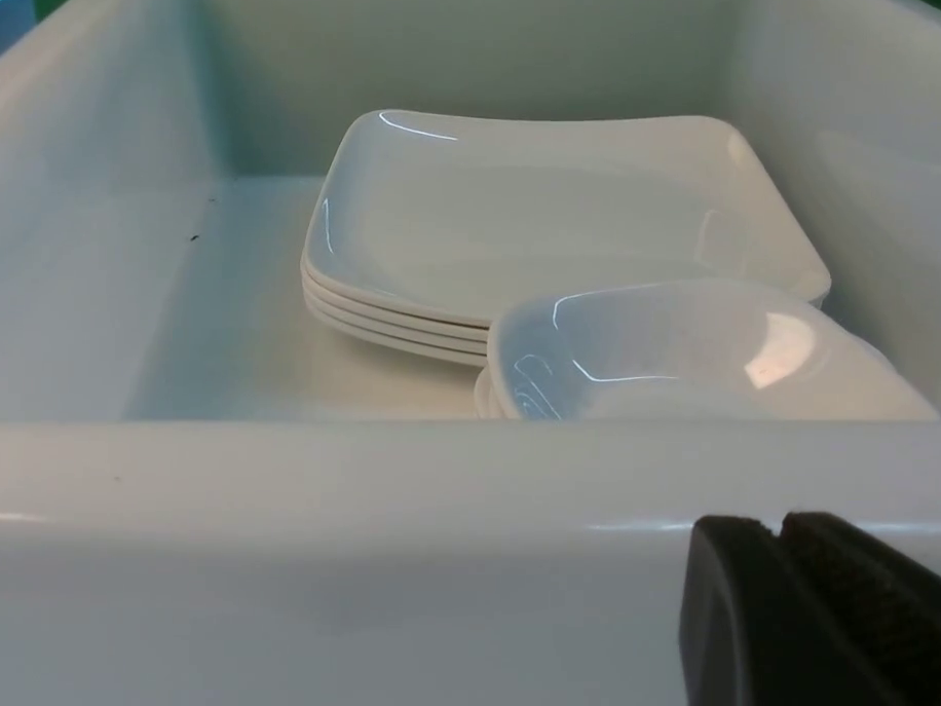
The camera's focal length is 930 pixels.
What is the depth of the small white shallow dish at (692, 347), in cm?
29.7
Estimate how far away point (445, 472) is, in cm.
15.3
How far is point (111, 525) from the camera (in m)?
0.148
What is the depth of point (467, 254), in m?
0.448
